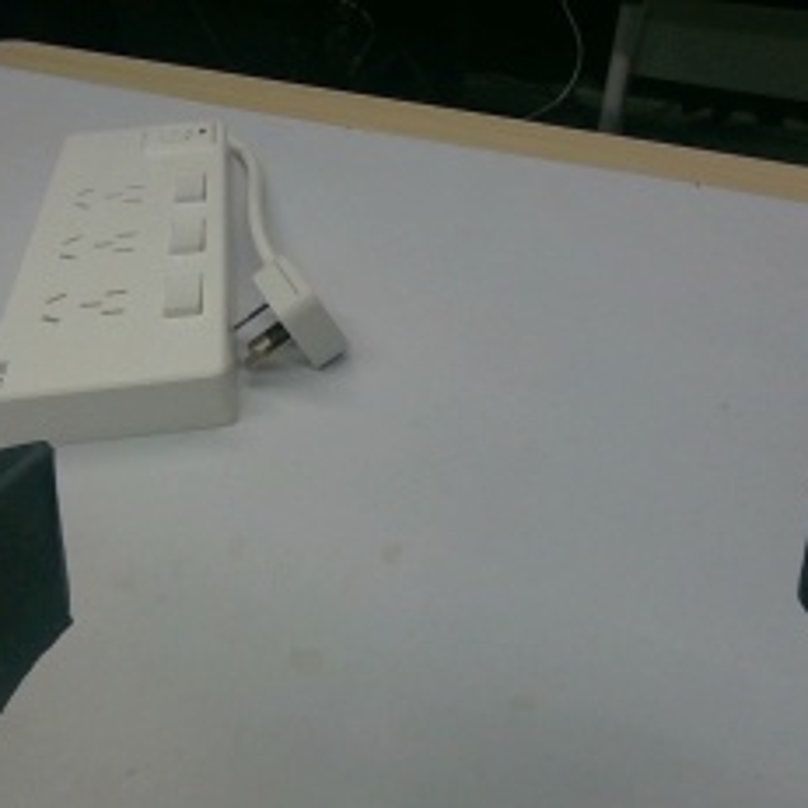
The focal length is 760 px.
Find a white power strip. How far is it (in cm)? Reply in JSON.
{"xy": [110, 365], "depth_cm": 26.4}
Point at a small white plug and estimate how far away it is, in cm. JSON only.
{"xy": [306, 327], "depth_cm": 27.8}
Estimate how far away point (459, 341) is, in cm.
30.6
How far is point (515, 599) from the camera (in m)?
0.22
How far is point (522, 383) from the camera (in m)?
0.29
